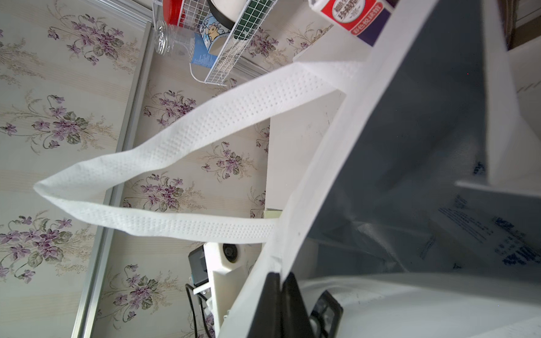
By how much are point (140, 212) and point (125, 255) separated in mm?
480

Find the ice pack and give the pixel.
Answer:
[504, 238]

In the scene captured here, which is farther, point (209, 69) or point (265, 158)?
point (265, 158)

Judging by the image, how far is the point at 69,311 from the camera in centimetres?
43.0

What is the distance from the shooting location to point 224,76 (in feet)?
1.711

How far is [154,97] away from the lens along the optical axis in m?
0.575

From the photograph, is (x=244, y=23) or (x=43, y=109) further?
(x=43, y=109)

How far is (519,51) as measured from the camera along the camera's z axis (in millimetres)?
151

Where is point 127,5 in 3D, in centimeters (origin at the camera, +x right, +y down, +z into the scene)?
(-37.1, -39.5, 53.9)

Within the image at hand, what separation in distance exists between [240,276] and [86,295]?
0.427 metres

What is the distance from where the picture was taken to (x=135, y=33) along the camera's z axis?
56.9 cm

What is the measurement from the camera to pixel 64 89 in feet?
1.565

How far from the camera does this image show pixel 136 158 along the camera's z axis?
124 mm

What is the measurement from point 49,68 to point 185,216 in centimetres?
59.9

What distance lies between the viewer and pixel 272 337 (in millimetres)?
59

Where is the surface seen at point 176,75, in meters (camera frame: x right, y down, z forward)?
(-0.278, -0.258, 0.613)

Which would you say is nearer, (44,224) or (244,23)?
(244,23)

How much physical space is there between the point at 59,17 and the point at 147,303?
0.658 metres
